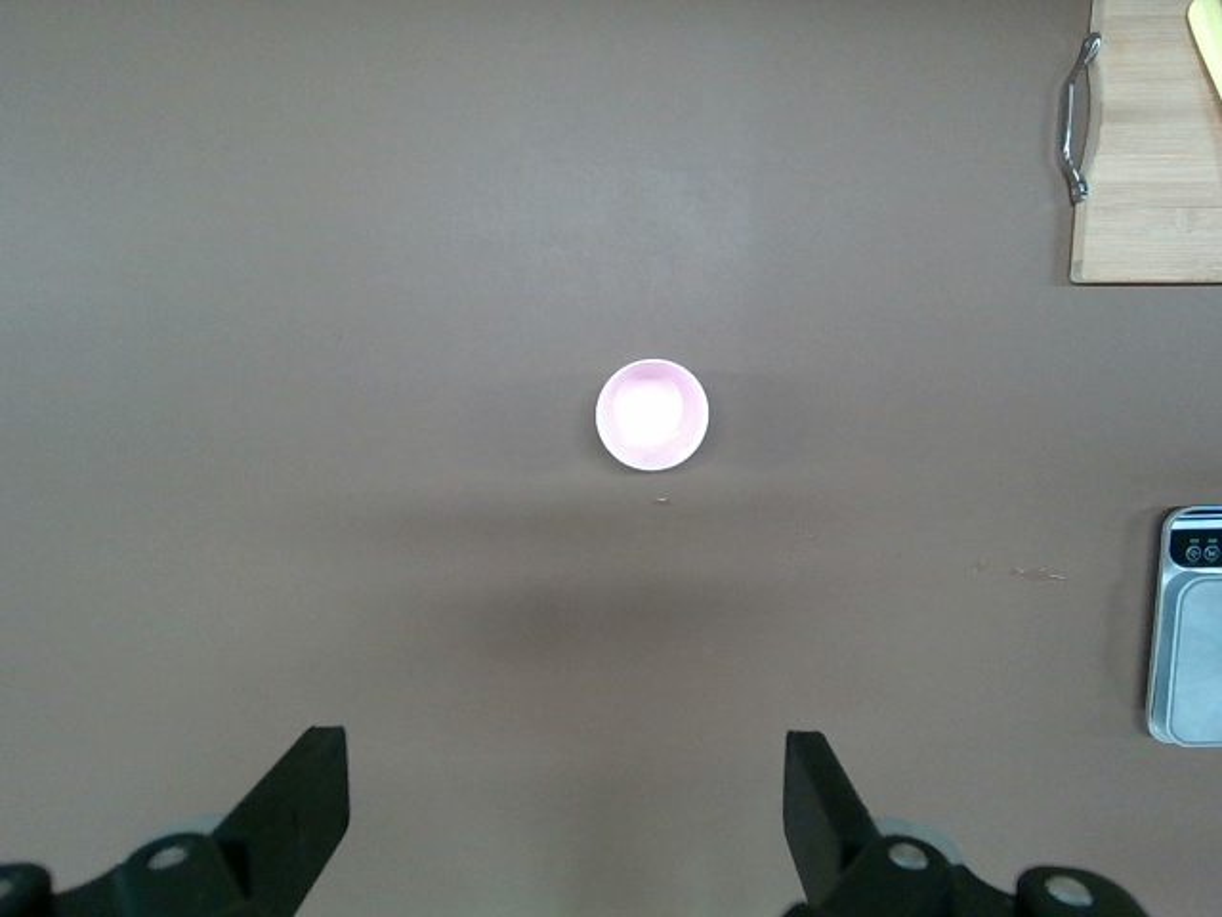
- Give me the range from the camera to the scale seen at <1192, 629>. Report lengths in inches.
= 23.0
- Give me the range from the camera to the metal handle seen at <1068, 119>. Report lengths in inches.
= 21.6
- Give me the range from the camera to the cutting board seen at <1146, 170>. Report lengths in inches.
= 21.6
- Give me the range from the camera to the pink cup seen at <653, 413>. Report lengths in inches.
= 22.7
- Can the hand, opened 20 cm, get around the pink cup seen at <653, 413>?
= yes
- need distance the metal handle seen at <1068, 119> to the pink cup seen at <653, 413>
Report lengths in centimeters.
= 37.9
